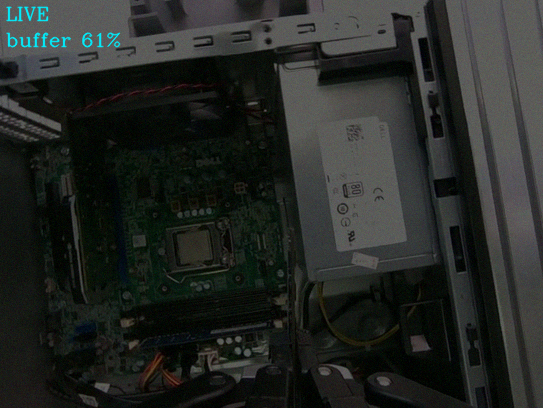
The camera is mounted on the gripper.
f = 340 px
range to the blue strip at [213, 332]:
327 mm.
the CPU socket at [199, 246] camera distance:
335 mm.
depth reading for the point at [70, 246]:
270 mm.
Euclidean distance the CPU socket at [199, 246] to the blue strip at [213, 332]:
84 mm.
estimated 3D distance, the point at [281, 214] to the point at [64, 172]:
226 mm.
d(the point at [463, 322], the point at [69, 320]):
347 mm.
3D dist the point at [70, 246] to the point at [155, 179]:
104 mm.
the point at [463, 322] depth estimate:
190 mm.
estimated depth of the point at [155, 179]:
343 mm.
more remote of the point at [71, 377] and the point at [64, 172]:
The point at [64, 172].
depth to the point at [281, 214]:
346 mm.
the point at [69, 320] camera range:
334 mm.
